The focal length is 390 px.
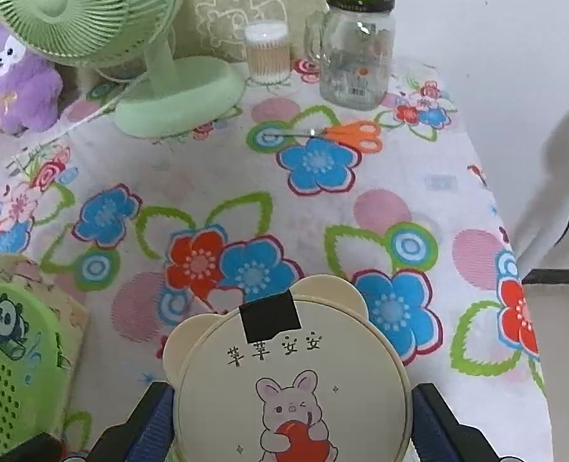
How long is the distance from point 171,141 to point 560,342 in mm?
1217

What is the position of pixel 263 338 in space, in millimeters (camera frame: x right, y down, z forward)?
(-7, 33, 116)

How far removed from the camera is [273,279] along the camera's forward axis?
1.010ft

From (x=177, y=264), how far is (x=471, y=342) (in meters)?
0.25

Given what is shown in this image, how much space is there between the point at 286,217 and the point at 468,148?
22.9 cm

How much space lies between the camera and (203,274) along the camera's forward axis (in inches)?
12.40

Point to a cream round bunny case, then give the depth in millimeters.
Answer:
(291, 412), 103 millimeters

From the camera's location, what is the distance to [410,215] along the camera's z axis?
34.1 cm

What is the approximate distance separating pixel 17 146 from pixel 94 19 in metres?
0.31

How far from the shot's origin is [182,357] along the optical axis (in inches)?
4.50

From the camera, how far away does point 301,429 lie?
10.1 centimetres

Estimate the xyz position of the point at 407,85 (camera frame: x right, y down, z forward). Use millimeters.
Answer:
(162, -200, 477)

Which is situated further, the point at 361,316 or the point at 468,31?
the point at 468,31

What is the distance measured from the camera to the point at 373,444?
97 mm

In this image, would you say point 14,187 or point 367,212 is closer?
point 367,212

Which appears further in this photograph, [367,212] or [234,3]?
[234,3]

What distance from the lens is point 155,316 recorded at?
0.964 feet

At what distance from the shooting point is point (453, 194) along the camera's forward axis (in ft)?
1.17
